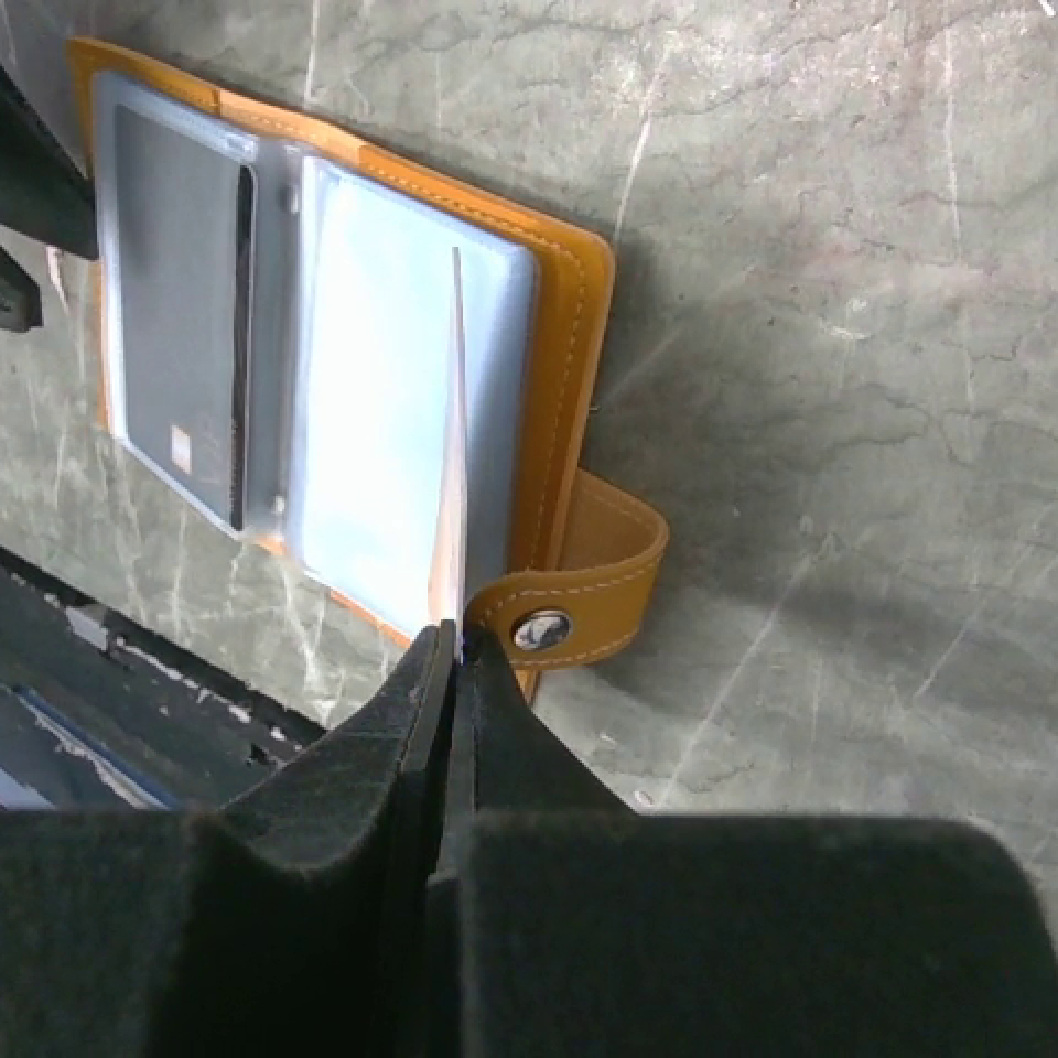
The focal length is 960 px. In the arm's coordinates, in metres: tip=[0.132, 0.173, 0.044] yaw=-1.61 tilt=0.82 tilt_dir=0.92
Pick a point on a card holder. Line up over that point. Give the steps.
Card holder: pixel (580, 541)
Spot straight below the gripper: (575, 578)
Error right in the picture ≈ 0.000 m
Error up in the picture ≈ 0.006 m
Picture right, in the arm's axes = (cos(yaw), sin(yaw)) = (cos(-1.61), sin(-1.61)) = (-0.039, -0.999)
Picture up, in the arm's axes = (-sin(yaw), cos(yaw)) = (0.999, -0.039)
Move = error right × picture right + error up × picture up = 0.000 × (-0.039, -0.999) + 0.006 × (0.999, -0.039) = (0.006, 0.000) m
New position = tip + move = (0.132, 0.173) + (0.006, 0.000) = (0.138, 0.173) m
Distance to move = √(0.006² + 0.000²) = 0.006 m
Lined up before the move (within 0.02 m)? 0.006 < 0.02, so yes
